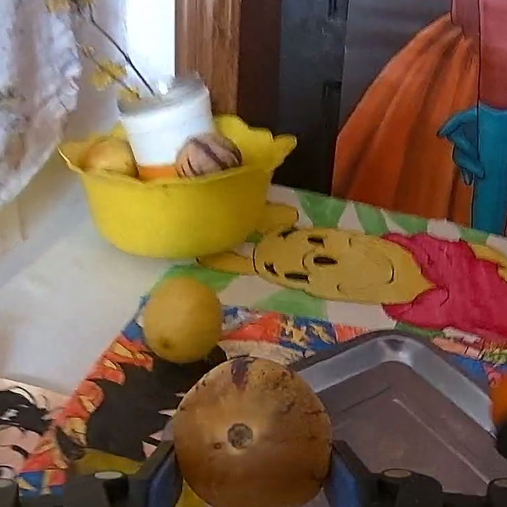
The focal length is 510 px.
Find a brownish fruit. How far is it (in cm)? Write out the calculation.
Pixel: (208, 153)
Edge pixels: (176, 161), (237, 146)
Apparent size = sqrt((237 - 176)^2 + (161 - 146)^2) = 63 px
Actual size ≈ 5.0 cm
Depth = focal length * actual size / apparent size = 510 * 5.0 / 63 = 40.5 cm
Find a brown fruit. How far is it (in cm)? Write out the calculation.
Pixel: (249, 427)
Edge pixels: (175, 447), (330, 425)
Apparent size = sqrt((330 - 175)^2 + (447 - 425)^2) = 157 px
Actual size ≈ 4.5 cm
Depth = focal length * actual size / apparent size = 510 * 4.5 / 157 = 14.6 cm
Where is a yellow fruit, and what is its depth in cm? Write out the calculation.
Pixel: (181, 316)
Edge pixels: (182, 277), (182, 363)
Apparent size = 363 - 277 = 86 px
Actual size ≈ 5.8 cm
Depth = focal length * actual size / apparent size = 510 * 5.8 / 86 = 34.4 cm
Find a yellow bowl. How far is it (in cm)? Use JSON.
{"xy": [170, 214], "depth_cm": 40.5}
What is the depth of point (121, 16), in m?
0.495
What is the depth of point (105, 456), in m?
0.272
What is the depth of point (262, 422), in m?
0.135
